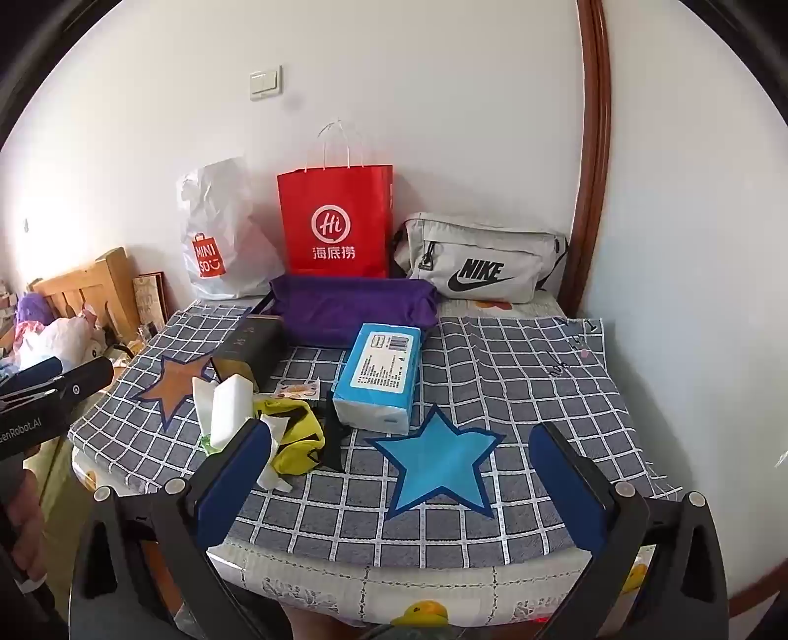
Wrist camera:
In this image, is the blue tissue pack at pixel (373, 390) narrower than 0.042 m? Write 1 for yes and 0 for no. 0
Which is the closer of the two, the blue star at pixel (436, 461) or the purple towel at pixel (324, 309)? It's the blue star.
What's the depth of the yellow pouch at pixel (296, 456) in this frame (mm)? Roughly 298 mm from the viewpoint.
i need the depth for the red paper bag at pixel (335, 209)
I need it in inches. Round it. 23 in from the camera.
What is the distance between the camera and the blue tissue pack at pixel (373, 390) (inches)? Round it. It's about 14 in away.
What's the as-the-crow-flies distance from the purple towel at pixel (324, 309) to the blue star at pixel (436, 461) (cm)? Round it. Just about 38 cm.
